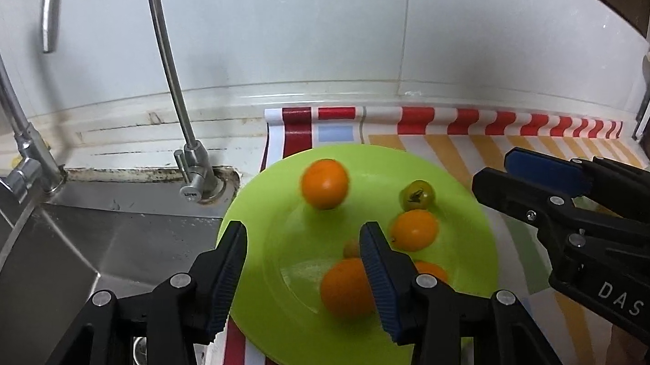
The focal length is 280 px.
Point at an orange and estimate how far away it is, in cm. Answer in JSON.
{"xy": [324, 183], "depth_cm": 21.1}
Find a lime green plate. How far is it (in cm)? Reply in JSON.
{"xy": [287, 343], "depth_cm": 14.1}
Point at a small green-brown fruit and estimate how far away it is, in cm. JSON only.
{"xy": [417, 194], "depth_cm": 21.6}
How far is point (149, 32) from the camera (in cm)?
26.5
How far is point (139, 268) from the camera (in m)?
0.218
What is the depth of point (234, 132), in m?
0.335
